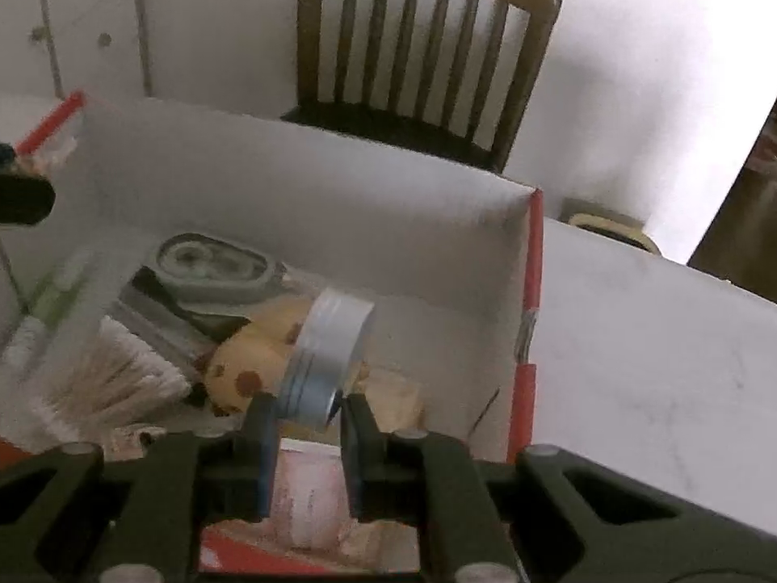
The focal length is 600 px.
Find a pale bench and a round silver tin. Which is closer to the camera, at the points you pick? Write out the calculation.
Pale bench: at (688, 362), depth ~ 35.5 cm
Round silver tin: at (329, 352), depth ~ 13.8 cm
Depths: 13.8 < 35.5
Closer: round silver tin
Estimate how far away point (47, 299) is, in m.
0.34
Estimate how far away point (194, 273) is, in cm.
36.7
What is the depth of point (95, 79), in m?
1.04
